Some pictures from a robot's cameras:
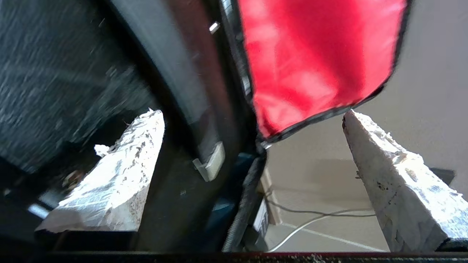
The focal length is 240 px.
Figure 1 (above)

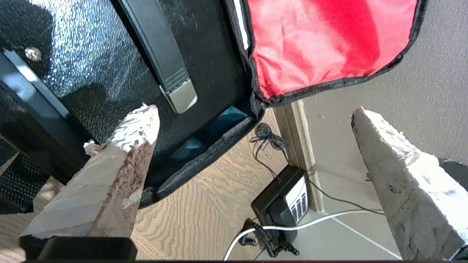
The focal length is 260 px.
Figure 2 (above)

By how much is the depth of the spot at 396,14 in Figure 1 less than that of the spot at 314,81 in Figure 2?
0.062 m
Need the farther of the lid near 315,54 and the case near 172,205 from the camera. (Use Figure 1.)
the lid
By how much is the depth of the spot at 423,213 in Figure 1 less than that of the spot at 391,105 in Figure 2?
0.298 m
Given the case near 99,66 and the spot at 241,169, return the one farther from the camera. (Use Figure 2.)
the spot at 241,169
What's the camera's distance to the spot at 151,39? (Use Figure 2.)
about 0.201 m
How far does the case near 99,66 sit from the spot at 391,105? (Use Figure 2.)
about 0.370 m
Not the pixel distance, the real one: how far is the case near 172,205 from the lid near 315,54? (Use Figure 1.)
about 0.212 m
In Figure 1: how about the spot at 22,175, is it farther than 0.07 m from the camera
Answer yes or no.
yes
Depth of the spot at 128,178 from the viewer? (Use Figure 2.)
about 0.084 m
